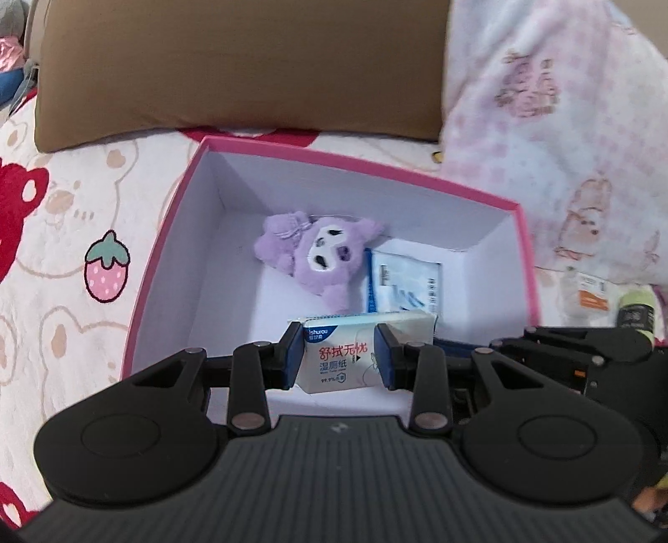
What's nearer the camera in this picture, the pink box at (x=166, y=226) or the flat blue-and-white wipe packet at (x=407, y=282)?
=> the pink box
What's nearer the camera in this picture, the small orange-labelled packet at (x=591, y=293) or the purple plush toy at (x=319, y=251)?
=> the purple plush toy
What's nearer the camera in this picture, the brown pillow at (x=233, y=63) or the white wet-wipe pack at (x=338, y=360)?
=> the white wet-wipe pack
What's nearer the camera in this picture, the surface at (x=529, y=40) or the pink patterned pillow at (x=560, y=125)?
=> the surface at (x=529, y=40)
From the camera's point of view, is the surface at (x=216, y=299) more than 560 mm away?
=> no
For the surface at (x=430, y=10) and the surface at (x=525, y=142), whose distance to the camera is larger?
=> the surface at (x=525, y=142)
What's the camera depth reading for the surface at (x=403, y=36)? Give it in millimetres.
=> 252 mm
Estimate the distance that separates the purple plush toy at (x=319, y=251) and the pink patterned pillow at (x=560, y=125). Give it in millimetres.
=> 283 mm
